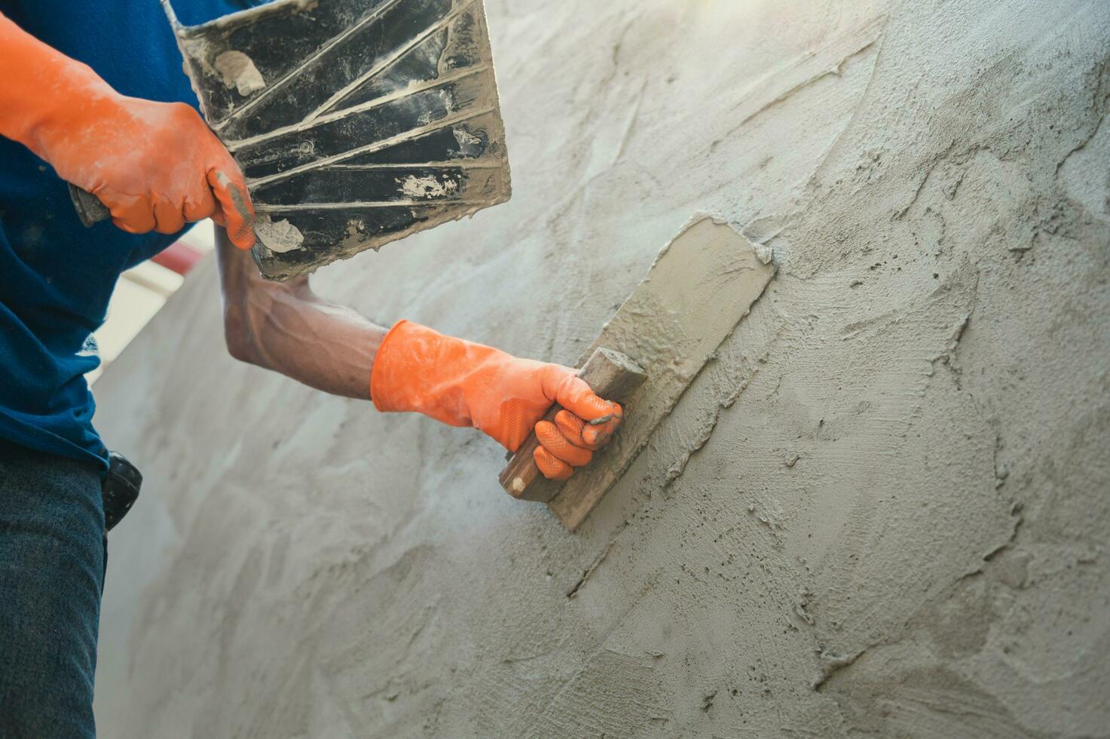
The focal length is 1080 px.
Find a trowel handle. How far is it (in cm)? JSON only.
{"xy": [602, 382], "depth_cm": 85.1}
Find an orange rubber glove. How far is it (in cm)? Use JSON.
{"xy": [492, 394], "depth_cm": 90.3}
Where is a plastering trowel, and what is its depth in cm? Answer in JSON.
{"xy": [652, 356], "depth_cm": 88.1}
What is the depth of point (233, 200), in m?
0.827
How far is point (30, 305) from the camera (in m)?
0.919
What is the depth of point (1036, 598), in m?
0.663
